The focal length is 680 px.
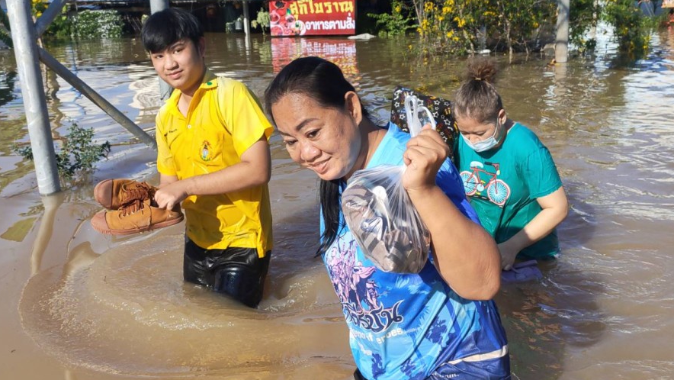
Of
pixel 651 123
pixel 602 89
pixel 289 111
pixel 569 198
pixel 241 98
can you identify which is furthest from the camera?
pixel 602 89

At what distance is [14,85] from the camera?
14.2 m

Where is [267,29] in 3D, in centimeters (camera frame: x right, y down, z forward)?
(-289, -671, 2845)

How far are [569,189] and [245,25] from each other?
22.8 metres

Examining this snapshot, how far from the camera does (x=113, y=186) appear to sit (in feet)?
11.4

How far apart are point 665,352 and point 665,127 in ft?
19.0

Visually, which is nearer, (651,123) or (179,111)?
(179,111)

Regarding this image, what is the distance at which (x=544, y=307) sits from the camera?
4022 mm

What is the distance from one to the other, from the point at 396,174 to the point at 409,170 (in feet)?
0.31

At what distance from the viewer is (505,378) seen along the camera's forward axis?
77.4 inches

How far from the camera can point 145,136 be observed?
255 inches

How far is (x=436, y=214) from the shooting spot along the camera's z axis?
158 cm

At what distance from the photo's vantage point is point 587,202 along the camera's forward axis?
5899 mm

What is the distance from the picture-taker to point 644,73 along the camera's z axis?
13.1 m

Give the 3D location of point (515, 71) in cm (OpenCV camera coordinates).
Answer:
(359, -239, 1387)

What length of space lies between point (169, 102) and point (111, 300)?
134 centimetres

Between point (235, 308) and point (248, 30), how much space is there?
81.8 feet

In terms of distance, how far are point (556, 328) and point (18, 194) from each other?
4931 millimetres

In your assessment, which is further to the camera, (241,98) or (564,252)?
(564,252)

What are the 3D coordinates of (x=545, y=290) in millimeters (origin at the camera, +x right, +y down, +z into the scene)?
(1276, 614, 4234)

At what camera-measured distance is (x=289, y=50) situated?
21042 millimetres

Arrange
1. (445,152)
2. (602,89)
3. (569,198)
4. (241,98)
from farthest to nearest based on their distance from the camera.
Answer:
(602,89), (569,198), (241,98), (445,152)

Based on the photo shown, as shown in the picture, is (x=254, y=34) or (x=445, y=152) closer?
(x=445, y=152)
